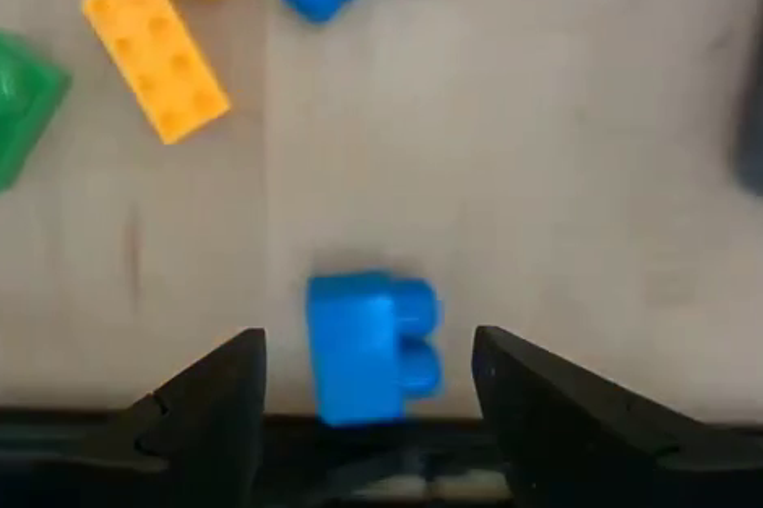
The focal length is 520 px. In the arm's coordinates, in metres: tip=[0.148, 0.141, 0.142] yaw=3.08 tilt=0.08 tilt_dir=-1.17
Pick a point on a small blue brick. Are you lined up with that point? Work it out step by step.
Small blue brick: at (367, 349)
Going straight down, the gripper lands at: (352, 214)
Offset right in the image ≈ 0.006 m
Offset up in the image ≈ -0.053 m
Image right, in the arm's axes = (cos(yaw), sin(yaw)) = (cos(3.08), sin(3.08)) = (-0.998, 0.062)
Image up, in the arm's axes = (-sin(yaw), cos(yaw)) = (-0.062, -0.998)
Move = offset right × image right + offset up × image up = 0.006 × (-0.998, 0.062) + (-0.053) × (-0.062, -0.998) = (-0.003, 0.053) m
Goal = tip + move = (0.148, 0.141) + (-0.003, 0.053) = (0.145, 0.194) m
Length of the move = √((-0.003)² + 0.053²) = 0.053 m
Lined up (within 0.02 m)? 0.053 ≥ 0.02, so no
